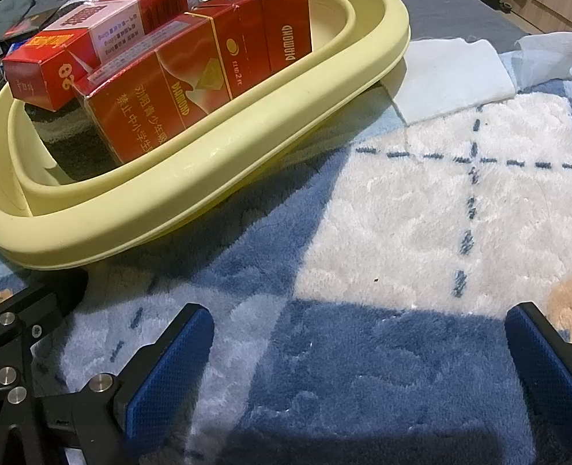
Input: Depth estimate for the spot at pixel 542,123, please. Answer in cm. Format: JSON
Output: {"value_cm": 13.1}
Input: What is the distance between the camera and the spot at pixel 226,267 (cm)? Format: JSON
Output: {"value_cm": 11.8}
Input: Taking the spot at pixel 203,356 as the closer one, how much farther is the spot at pixel 438,74 (cm)? Format: JSON
Output: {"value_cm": 5.5}
Input: what is distance of the spot at pixel 386,225 to the camera
Answer in cm. Format: JSON
Output: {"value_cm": 11.6}
